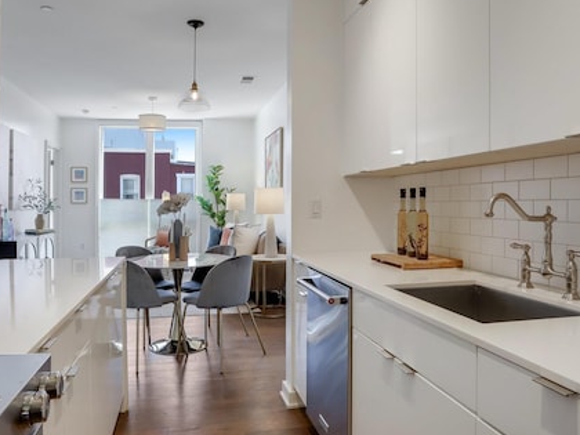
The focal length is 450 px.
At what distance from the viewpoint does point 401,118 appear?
2033mm

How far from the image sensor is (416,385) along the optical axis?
1347 millimetres

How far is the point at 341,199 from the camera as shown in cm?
268

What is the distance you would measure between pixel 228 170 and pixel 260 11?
4.59m

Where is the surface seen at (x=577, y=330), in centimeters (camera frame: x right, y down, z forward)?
(69, 27, 113)

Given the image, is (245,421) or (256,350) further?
(256,350)

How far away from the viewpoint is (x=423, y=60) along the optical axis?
1.86 m

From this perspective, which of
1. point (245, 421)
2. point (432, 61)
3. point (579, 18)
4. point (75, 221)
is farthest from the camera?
point (75, 221)

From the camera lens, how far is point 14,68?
472 cm

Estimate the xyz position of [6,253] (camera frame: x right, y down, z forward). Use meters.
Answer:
(-3.15, 0.40, 4.77)

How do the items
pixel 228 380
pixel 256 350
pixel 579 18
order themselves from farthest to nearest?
pixel 256 350
pixel 228 380
pixel 579 18

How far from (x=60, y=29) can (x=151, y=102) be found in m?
2.81

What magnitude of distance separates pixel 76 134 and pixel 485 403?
26.3 ft

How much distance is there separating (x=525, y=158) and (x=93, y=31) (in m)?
3.62

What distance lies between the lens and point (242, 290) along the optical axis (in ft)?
11.1

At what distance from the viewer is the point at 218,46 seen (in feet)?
13.9

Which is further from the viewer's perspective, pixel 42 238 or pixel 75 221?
pixel 75 221

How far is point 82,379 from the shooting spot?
4.88ft

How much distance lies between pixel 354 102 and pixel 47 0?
8.05 ft

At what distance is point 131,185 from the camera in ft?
26.2

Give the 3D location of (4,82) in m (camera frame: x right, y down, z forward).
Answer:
(-3.49, -1.66, 5.18)

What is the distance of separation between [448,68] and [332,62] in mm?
1100

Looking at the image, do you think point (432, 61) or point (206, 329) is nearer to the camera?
point (432, 61)
